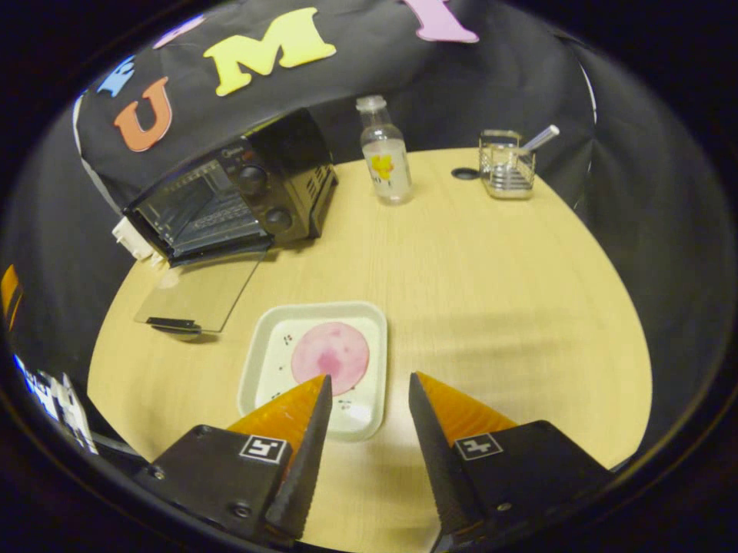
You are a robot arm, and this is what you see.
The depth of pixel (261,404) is 193 millimetres.
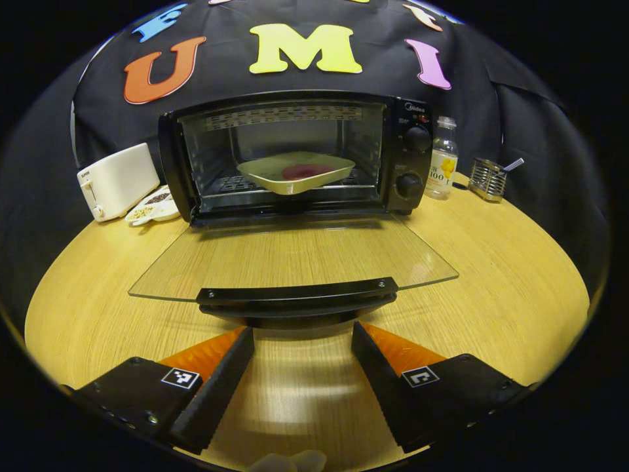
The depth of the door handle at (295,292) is 127 millimetres.
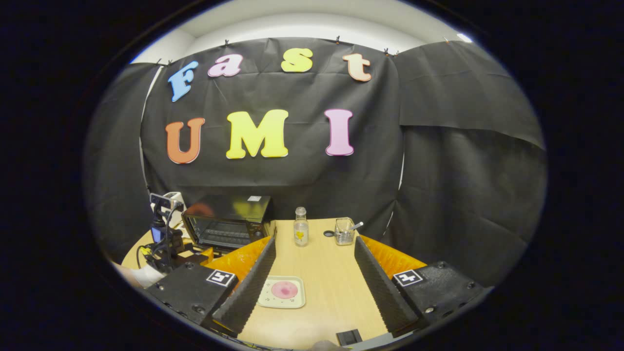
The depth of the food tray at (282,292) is 333 millimetres.
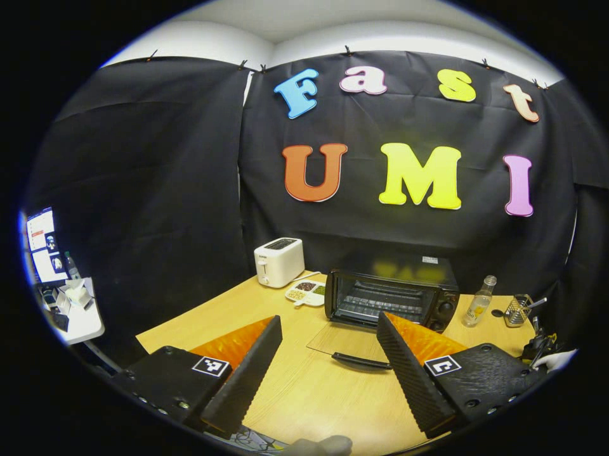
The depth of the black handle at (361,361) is 338 millimetres.
